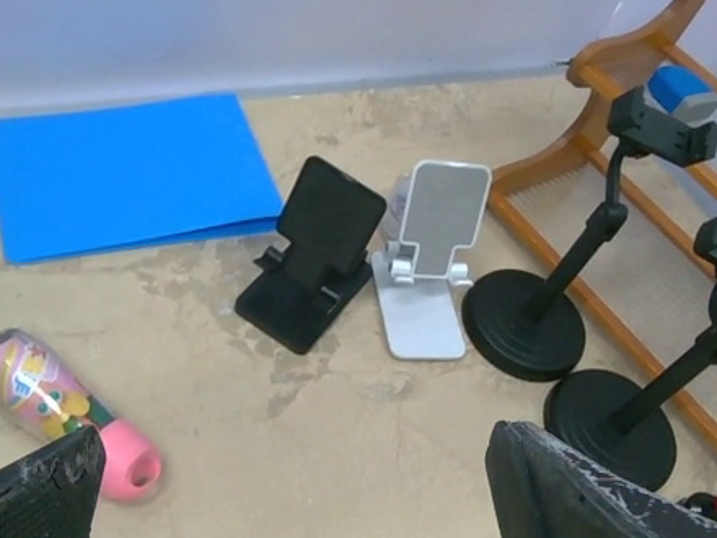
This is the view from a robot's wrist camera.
How far into the scene is point 706,52, counting from the camera in mm?
It's about 835 millimetres away.
Which lies at a shorter distance from the camera: point 453,506 or point 387,149?
Looks like point 453,506.
Depth estimate for point 346,189, please. Answer in mm.
Somewhere near 496 millimetres.
Which is farther from the spot the photo was taken from, point 36,297 or point 527,167?
That would be point 527,167.
